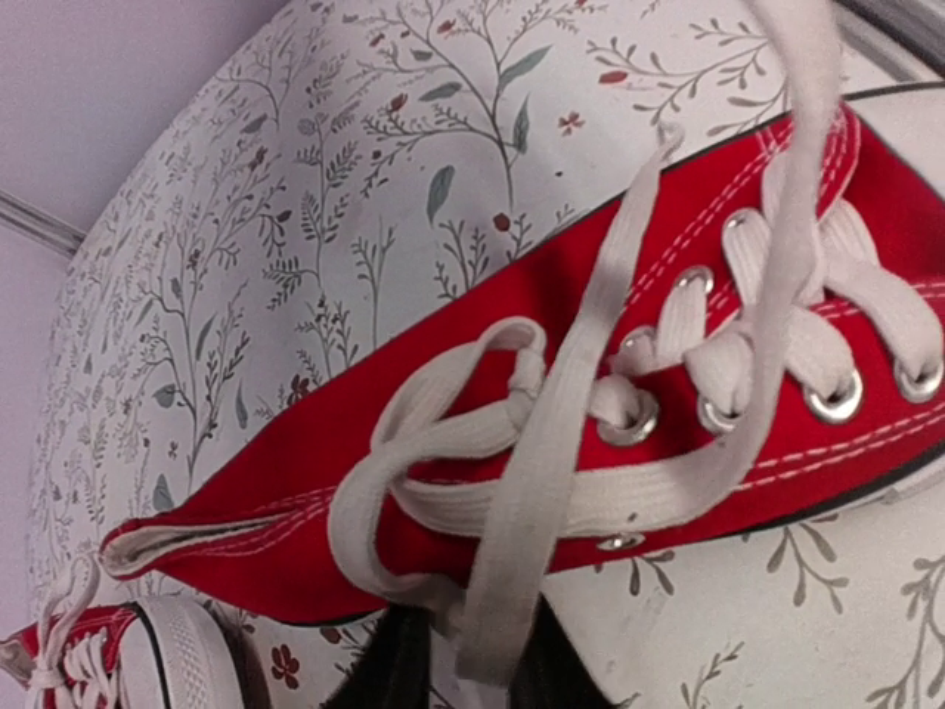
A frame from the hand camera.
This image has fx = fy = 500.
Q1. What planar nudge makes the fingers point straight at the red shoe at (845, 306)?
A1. right 56 mm, up 66 mm

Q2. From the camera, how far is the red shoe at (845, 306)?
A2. 61 mm

